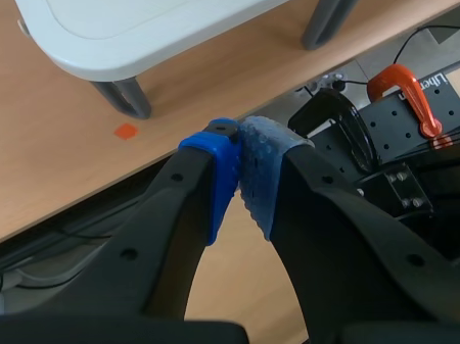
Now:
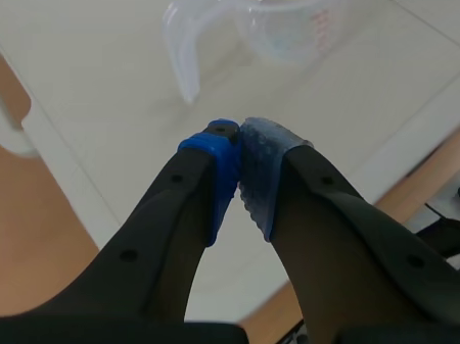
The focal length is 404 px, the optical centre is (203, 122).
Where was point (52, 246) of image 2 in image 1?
out of view
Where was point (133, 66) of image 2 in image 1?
out of view
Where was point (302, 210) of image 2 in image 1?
on the gripper
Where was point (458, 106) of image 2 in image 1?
out of view
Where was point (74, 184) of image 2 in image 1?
out of view
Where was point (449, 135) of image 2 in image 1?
out of view
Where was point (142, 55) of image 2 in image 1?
out of view
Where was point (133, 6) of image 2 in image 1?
out of view
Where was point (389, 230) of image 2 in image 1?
on the gripper
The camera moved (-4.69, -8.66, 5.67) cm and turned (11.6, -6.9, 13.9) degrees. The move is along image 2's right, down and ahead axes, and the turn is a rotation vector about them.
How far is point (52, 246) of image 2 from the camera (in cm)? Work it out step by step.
In image 1: out of view, so can't triangulate
Depth by eye ≈ 50.8 cm
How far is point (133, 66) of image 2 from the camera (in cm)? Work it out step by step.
In image 1: out of view, so can't triangulate
Depth by eye ≈ 31.6 cm
